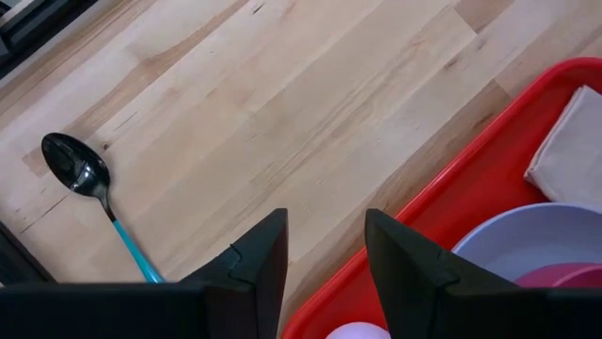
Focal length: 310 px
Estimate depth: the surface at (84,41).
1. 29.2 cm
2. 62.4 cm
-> 1
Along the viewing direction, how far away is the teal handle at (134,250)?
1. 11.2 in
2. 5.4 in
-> 1
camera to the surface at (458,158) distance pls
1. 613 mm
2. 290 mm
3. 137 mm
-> 2
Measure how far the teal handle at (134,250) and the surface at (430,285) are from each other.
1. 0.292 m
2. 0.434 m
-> 1
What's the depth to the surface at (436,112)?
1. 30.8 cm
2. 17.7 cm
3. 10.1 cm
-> 1
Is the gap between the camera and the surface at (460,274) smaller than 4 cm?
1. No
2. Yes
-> 1
